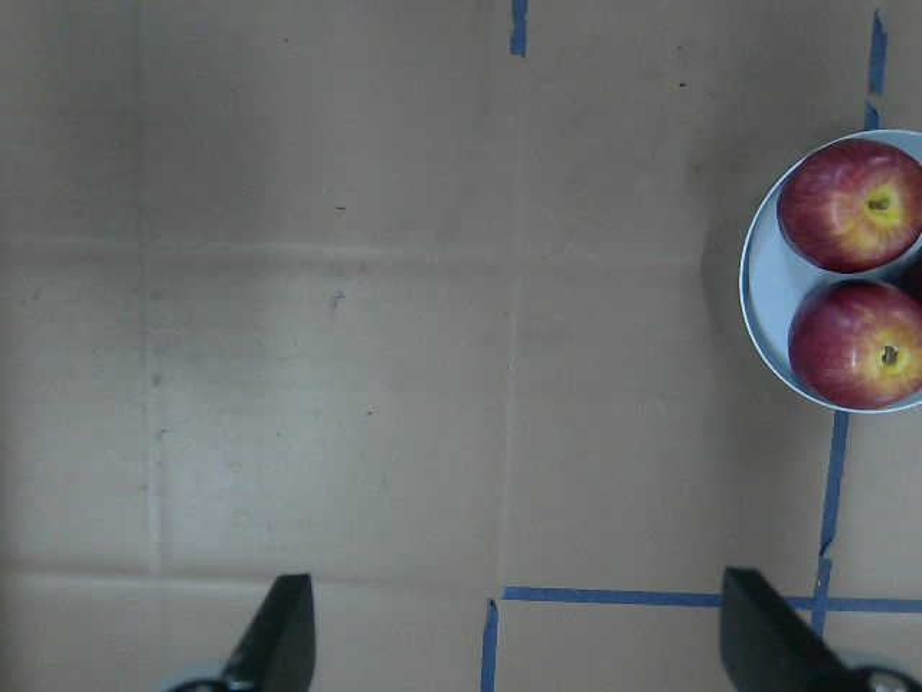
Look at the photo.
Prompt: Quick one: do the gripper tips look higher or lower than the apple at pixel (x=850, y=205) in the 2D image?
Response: In the 2D image, the gripper tips appear lower than the apple at pixel (x=850, y=205).

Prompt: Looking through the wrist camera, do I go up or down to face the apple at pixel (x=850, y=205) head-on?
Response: I'd say up.

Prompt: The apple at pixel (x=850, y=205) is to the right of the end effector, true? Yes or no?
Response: yes

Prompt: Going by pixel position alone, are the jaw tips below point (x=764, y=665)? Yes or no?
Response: No.

